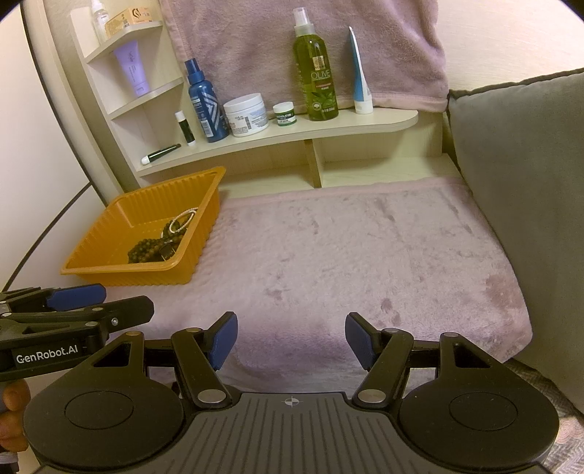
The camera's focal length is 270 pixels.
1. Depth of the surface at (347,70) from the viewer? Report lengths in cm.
34.7
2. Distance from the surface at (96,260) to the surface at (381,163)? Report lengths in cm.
53.6
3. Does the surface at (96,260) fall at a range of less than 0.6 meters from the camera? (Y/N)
Y
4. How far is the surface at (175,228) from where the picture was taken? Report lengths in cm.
43.1
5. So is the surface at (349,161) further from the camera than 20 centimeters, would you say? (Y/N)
Y
